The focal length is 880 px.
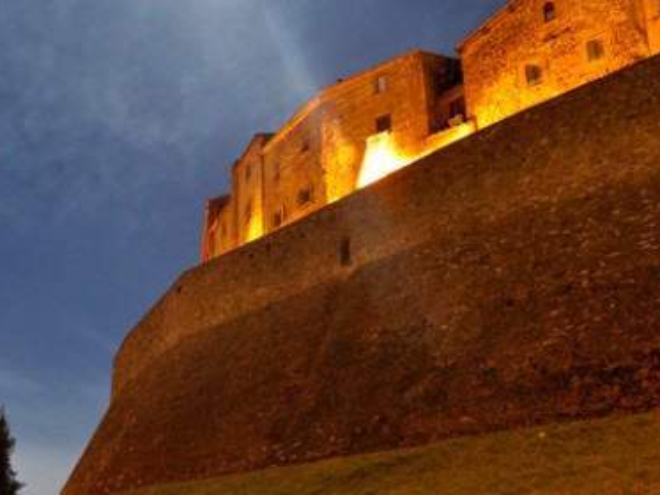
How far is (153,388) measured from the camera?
2928 cm

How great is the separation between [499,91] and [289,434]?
66.5 ft

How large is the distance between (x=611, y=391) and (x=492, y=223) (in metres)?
6.32

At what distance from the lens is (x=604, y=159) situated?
17382 millimetres

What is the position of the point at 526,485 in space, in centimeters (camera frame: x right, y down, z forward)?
(259, 314, 1152)

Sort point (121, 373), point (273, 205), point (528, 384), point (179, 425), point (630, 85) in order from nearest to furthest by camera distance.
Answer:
point (528, 384), point (630, 85), point (179, 425), point (121, 373), point (273, 205)

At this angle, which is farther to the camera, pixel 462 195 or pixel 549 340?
pixel 462 195

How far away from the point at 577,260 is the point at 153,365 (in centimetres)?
1905

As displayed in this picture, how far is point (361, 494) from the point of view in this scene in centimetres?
1363

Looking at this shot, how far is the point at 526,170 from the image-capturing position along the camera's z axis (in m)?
19.0

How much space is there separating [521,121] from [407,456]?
342 inches

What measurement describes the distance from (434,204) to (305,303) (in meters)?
5.10

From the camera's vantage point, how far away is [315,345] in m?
21.9

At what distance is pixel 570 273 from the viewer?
16232 millimetres

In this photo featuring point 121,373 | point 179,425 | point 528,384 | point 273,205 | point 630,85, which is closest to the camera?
point 528,384

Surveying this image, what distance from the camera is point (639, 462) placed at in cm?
1107

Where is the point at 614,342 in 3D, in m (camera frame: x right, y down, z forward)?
(4.65, 1.55, 14.23)

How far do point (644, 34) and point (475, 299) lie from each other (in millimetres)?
17272

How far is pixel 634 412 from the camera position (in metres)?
13.0

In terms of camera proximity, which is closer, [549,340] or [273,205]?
[549,340]

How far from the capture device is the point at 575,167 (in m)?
17.9

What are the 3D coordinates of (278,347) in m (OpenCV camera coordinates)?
(-1.37, 2.67, 23.47)
